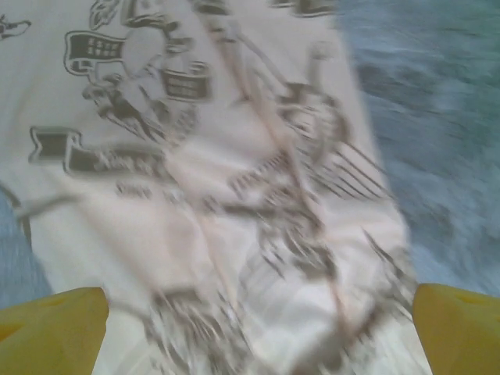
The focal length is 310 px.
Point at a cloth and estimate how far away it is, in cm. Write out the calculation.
Position in the image: (191, 168)
Edges: (5, 187), (386, 187)
Span in pixels = 386 - 5 = 381 px
True span ~ 25.8 cm
Distance from the camera = focal length * true span / span in pixels = 310 * 25.8 / 381 = 21.0 cm
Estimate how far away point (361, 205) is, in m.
0.24
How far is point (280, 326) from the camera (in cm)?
21.5
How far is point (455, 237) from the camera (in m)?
0.28
